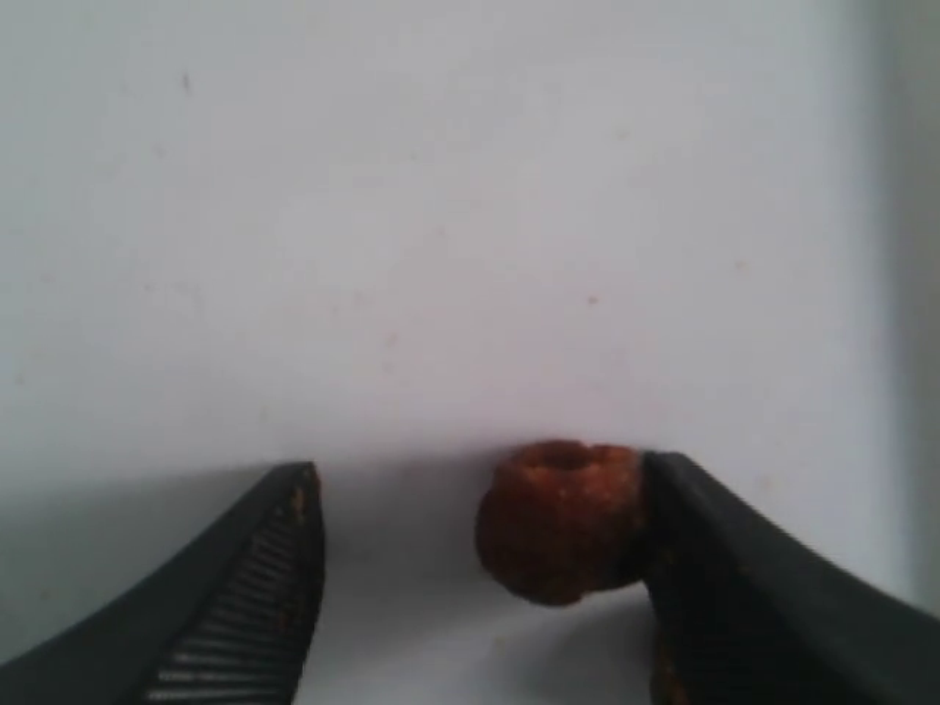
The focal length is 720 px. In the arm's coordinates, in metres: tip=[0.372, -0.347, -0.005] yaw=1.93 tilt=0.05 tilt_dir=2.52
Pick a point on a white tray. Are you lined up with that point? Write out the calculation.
White tray: pixel (400, 241)
Going straight down, the gripper lands at: (477, 512)
Offset right in the picture: about -0.012 m
Offset up in the picture: about 0.044 m
Picture right, in the arm's axes = (cos(yaw), sin(yaw)) = (cos(1.93), sin(1.93)) = (-0.352, 0.936)
Picture up, in the arm's axes = (-sin(yaw), cos(yaw)) = (-0.936, -0.352)
Move = offset right * picture right + offset up * picture up = -0.012 * (-0.352, 0.936) + 0.044 * (-0.936, -0.352) = (-0.037, -0.027) m
Goal = tip + move = (0.372, -0.347) + (-0.037, -0.027) = (0.335, -0.374) m
Length of the move = sqrt((-0.037)^2 + (-0.027)^2) = 0.046 m
Lined up (within 0.02 m)? 0.046 >= 0.02, so no
